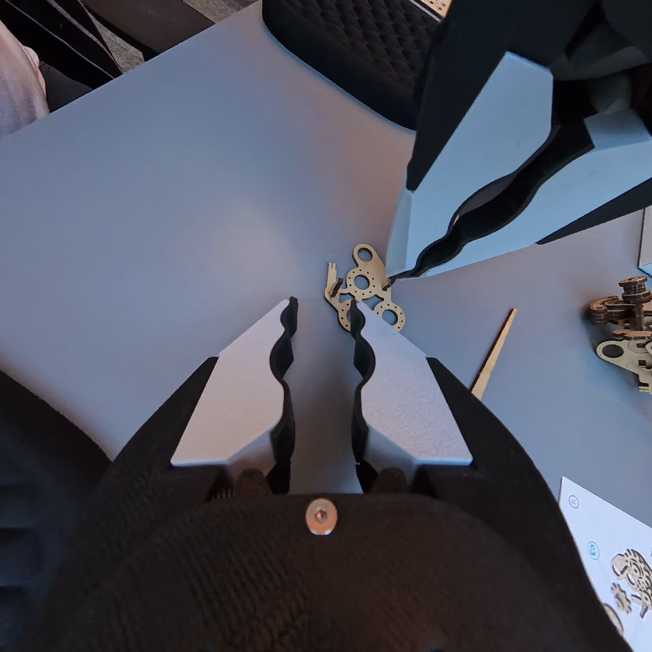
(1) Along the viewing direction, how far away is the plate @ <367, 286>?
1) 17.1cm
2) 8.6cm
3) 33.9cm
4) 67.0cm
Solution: 1
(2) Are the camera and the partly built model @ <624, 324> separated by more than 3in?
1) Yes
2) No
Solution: 1
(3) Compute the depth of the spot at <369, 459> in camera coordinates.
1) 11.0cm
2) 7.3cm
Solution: 2
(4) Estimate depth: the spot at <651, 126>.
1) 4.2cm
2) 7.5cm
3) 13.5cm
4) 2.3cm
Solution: 2
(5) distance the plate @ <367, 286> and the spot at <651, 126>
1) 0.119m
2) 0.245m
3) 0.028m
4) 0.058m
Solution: 1
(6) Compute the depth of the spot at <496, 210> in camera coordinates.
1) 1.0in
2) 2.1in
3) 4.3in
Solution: 3
